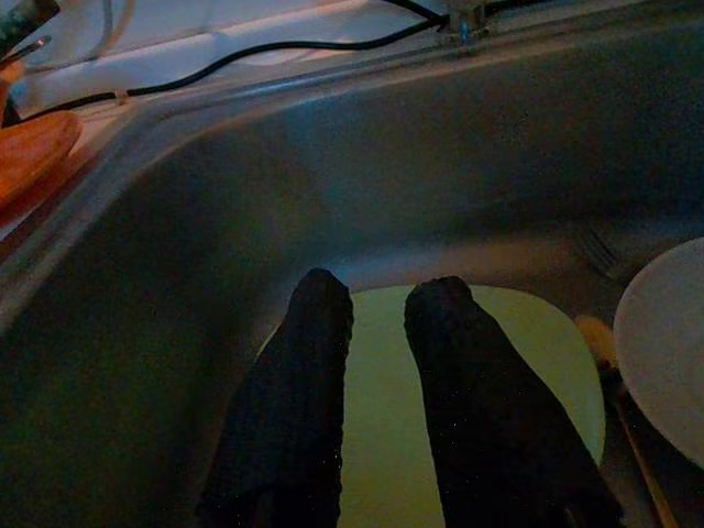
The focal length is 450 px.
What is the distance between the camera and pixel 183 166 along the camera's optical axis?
277mm

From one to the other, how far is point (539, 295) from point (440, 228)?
89 mm

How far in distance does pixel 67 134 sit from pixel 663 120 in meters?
0.383

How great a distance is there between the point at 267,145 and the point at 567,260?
0.792 feet

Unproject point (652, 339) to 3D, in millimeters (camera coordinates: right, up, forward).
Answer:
(172, -46, 250)

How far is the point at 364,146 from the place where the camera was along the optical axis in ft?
1.028

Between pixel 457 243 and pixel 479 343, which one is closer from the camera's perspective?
pixel 479 343

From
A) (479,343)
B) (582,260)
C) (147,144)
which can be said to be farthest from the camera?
(582,260)

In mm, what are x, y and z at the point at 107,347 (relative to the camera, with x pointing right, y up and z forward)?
(-116, -41, 206)

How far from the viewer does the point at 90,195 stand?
0.230 metres

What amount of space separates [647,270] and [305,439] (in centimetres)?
27.6

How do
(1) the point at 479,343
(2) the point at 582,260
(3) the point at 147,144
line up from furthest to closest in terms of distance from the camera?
(2) the point at 582,260 > (3) the point at 147,144 > (1) the point at 479,343

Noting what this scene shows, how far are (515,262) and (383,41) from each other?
0.204m

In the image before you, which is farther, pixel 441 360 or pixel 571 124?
pixel 571 124

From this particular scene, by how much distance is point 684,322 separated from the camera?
9.93 inches

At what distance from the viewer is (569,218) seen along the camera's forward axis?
34.1cm

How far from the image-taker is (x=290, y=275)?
1.130 ft

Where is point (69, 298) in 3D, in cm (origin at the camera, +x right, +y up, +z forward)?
(-12.4, -1.7, 19.1)

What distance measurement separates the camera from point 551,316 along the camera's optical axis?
0.289 metres

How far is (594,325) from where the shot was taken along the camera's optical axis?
0.293 metres

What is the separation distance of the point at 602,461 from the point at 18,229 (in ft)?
1.033

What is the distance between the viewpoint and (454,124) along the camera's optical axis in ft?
1.004

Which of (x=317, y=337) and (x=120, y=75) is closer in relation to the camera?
(x=317, y=337)
